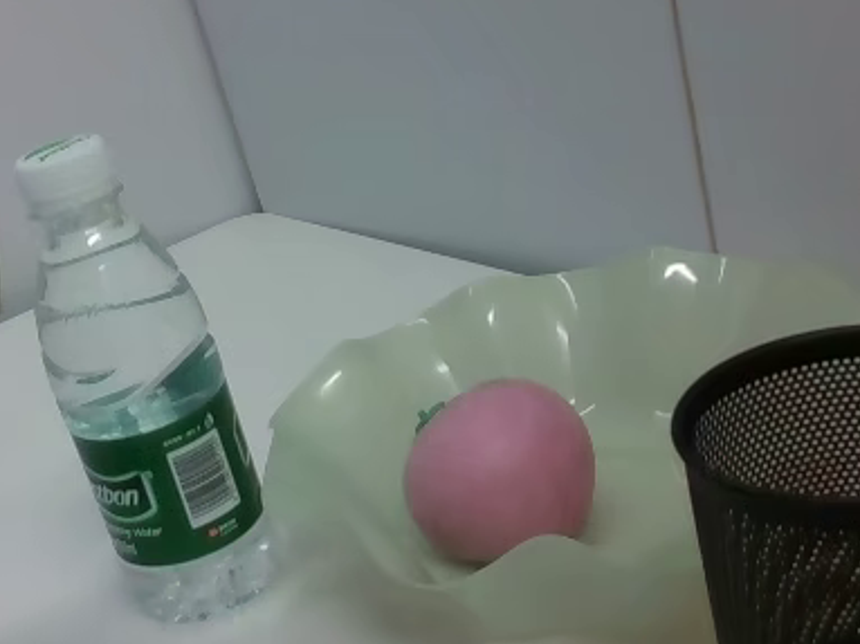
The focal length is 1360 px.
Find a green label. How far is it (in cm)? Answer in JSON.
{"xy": [176, 485], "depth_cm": 47.1}
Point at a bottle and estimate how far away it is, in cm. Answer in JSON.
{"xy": [126, 344], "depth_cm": 45.7}
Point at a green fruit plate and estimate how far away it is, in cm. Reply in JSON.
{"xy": [620, 333], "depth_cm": 54.2}
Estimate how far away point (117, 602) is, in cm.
52.6
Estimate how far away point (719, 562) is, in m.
0.321
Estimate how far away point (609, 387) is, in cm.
54.3
